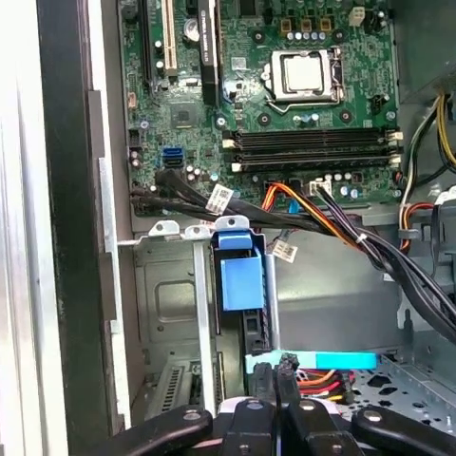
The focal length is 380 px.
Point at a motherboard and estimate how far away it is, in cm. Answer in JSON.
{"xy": [252, 94], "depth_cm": 33.3}
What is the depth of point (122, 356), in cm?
17.6
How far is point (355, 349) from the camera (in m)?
0.359
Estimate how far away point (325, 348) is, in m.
0.356
